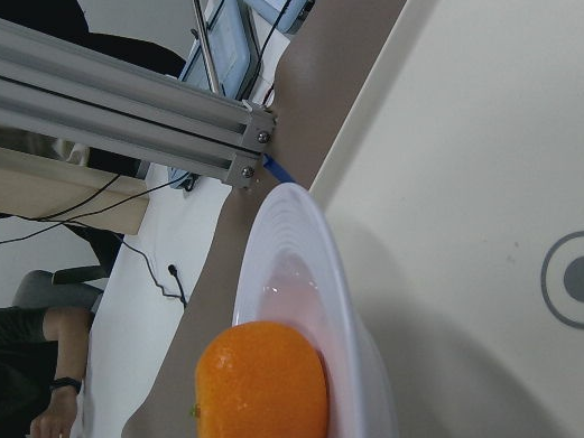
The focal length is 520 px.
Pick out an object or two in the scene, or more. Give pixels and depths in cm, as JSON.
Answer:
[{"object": "tray", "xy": [510, 161], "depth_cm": 21.8}]

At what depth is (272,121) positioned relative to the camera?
42.7cm

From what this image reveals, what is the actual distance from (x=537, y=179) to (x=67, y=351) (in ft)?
3.755

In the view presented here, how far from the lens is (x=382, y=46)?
0.319 metres

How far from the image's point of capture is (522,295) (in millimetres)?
197

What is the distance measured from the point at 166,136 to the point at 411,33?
0.658 feet

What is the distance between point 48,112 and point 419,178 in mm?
263

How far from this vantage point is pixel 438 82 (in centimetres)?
26.7

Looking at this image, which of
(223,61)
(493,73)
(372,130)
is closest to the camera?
(493,73)

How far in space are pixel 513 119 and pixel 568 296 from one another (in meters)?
0.082

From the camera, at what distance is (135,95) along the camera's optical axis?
14.91 inches

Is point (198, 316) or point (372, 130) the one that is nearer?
point (372, 130)

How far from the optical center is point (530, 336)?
0.625 feet

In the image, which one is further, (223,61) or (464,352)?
(223,61)

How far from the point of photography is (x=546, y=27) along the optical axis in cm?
21.6

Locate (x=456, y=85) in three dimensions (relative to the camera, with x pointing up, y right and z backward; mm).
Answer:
(67, 83, -255)

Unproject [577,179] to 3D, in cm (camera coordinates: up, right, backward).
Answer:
(1.5, 10.6, -18.9)

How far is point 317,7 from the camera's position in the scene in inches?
16.01
